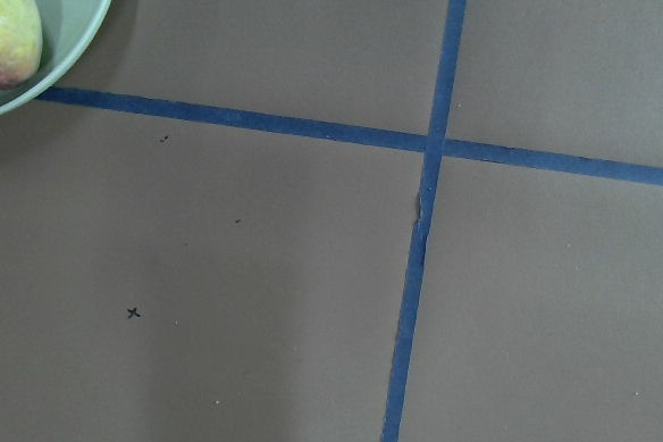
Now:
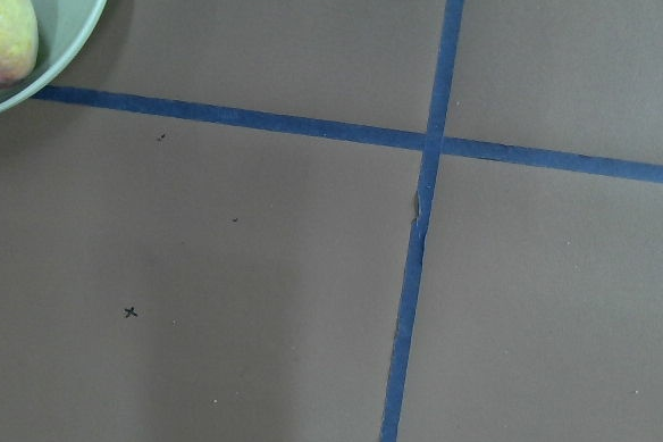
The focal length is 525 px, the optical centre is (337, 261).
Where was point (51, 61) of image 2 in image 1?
[55, 63]
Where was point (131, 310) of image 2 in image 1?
[133, 311]
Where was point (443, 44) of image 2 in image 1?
[445, 47]
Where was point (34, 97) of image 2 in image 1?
[39, 97]
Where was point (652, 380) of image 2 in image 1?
[652, 381]
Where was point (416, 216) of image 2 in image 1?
[417, 217]
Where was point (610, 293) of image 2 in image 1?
[610, 295]
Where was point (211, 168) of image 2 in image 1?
[214, 169]
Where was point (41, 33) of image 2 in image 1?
[45, 35]
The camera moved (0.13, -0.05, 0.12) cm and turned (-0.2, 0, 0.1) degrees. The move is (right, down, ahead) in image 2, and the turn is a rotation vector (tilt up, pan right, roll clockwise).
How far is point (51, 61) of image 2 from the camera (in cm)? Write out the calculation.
Same point in image 1: (55, 63)
Lens distortion: small
Without the rotation = (55, 63) rotated by (0.2, 0, -0.1) degrees = (54, 61)
Parallax in x = 54 - 51 = 3 px, too small to triangulate
Estimated depth ~ 28.6 cm
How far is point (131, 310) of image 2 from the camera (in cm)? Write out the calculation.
Same point in image 1: (133, 311)
Lens distortion: small
Without the rotation = (133, 311) rotated by (0.2, 0, -0.1) degrees = (133, 310)
Parallax in x = 133 - 131 = 2 px, too small to triangulate
Estimated depth ~ 32.0 cm
